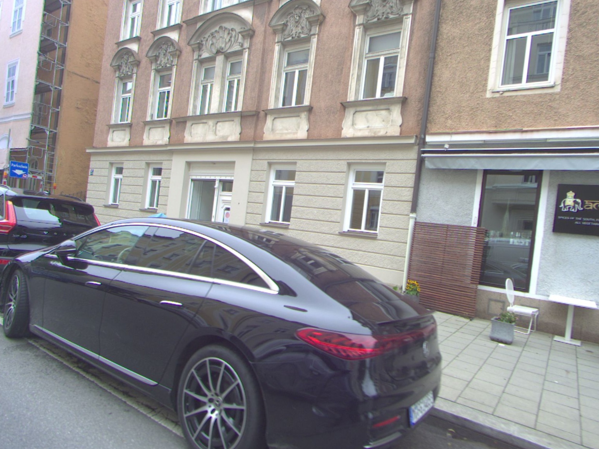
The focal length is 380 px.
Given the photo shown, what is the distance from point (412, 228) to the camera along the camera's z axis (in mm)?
8733

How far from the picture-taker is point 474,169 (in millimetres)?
8170

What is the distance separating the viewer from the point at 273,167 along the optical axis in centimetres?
1174

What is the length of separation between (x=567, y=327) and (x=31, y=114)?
22027mm

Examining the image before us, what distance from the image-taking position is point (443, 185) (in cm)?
855

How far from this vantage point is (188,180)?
13.9m

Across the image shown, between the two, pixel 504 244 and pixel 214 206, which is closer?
pixel 504 244

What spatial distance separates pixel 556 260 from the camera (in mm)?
7197

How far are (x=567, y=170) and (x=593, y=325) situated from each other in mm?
2852

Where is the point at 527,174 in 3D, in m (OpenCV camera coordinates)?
(5.54, -1.18, 9.06)

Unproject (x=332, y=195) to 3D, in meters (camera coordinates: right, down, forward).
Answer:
(0.90, -0.75, 10.17)

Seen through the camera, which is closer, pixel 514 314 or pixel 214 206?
pixel 514 314

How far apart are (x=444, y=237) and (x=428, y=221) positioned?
1.69 ft

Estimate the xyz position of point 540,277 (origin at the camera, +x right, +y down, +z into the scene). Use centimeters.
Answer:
(477, 101, 730)

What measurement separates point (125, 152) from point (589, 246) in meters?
15.9

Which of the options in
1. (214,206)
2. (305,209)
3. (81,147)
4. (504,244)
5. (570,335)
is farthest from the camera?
(81,147)

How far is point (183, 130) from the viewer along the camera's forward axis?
13984mm

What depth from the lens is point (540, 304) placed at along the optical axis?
23.7 feet

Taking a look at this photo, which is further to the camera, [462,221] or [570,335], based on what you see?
[462,221]

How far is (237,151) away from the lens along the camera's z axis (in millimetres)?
12398

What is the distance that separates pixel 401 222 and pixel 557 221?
3.17 metres

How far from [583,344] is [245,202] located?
358 inches

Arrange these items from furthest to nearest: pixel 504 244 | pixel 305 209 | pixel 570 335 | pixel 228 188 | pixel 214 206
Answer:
pixel 214 206, pixel 228 188, pixel 305 209, pixel 504 244, pixel 570 335
